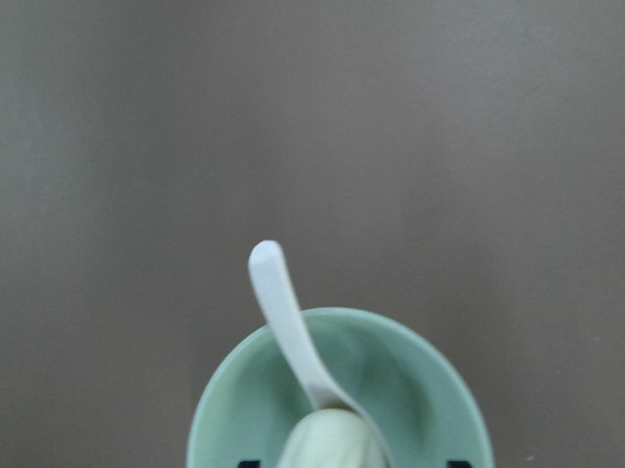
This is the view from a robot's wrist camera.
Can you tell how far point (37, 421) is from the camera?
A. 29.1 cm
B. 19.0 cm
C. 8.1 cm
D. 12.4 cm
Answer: A. 29.1 cm
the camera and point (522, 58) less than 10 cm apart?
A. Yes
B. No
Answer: B. No
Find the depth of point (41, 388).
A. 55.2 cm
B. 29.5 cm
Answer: B. 29.5 cm
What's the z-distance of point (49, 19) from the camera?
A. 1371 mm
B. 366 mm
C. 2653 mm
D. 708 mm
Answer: B. 366 mm
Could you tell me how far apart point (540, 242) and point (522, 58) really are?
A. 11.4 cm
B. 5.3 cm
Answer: A. 11.4 cm
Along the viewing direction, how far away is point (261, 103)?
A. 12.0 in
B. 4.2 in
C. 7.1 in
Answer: A. 12.0 in
